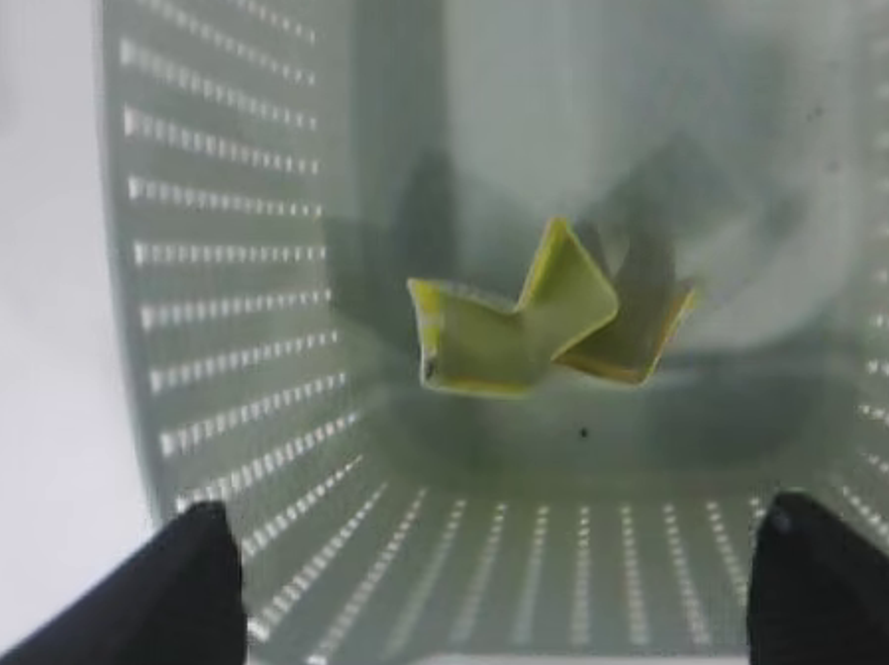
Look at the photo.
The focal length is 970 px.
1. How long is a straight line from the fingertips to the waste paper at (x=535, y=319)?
Something like 89 mm.
